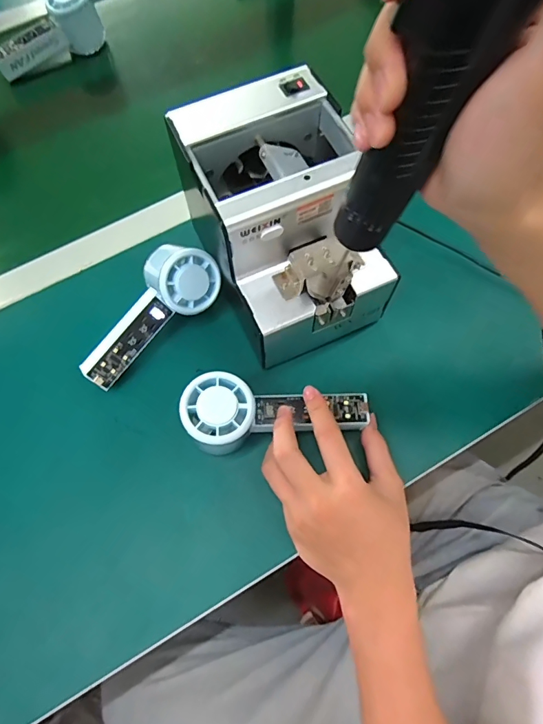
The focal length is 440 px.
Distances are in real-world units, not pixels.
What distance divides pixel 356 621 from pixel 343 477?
0.354 feet

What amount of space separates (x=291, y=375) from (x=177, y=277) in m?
0.14

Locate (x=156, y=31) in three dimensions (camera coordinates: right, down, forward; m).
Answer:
(-0.171, -0.492, 0.640)

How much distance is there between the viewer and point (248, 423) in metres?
0.34

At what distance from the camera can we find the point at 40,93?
2.055ft

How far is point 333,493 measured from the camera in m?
0.31

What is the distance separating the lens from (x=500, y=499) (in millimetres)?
505

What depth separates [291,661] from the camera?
491mm

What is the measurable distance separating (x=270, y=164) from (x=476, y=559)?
17.31 inches

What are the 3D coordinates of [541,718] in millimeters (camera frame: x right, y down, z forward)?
(182, 240, 302)

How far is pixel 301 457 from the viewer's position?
1.037ft

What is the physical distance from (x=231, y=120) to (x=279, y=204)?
0.09 metres

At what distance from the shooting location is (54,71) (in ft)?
1.98

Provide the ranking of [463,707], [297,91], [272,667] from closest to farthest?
[297,91] < [463,707] < [272,667]

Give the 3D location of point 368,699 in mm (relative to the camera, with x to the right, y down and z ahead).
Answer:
(69, 240, 315)

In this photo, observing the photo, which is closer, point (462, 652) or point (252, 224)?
point (252, 224)

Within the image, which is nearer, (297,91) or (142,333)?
(297,91)

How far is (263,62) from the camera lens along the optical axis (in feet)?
2.51

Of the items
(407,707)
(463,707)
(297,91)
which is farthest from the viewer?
(463,707)

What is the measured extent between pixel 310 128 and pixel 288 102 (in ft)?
0.10

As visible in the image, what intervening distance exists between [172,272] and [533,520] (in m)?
0.47

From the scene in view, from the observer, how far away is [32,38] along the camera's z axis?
0.56 meters

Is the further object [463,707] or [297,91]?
[463,707]
